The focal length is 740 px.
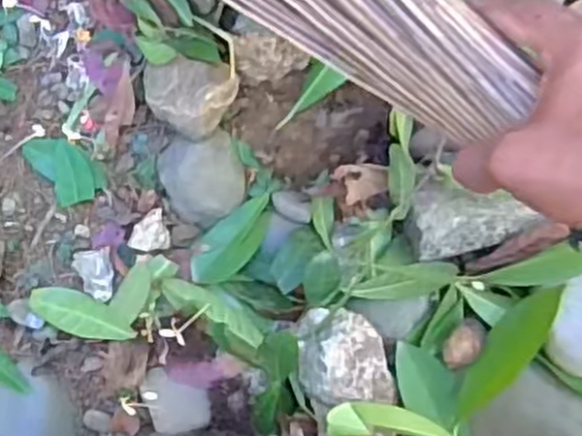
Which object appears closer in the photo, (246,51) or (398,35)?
(398,35)

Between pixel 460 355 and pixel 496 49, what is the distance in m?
0.283

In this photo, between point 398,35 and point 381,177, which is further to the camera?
point 381,177

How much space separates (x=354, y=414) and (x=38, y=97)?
34.8 centimetres

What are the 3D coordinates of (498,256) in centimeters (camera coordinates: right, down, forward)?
(14.3, 2.9, 61.6)

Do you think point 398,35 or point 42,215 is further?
point 42,215

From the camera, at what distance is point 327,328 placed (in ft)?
1.887

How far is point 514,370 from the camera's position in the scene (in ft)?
1.973

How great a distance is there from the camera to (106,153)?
0.597 m

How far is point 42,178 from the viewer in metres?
0.593

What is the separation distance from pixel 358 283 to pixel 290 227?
0.223ft

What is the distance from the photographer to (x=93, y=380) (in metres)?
0.605

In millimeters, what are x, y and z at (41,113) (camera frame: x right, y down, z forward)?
(-208, -88, 590)

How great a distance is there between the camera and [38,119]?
591 millimetres

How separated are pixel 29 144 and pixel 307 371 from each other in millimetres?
286

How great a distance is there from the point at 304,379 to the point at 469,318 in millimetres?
140

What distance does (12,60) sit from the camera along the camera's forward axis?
1.902ft

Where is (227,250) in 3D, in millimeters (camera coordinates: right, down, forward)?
(-53, 25, 589)

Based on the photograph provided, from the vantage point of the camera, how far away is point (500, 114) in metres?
0.379

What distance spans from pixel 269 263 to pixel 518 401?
8.06 inches

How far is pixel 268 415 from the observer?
1.928ft
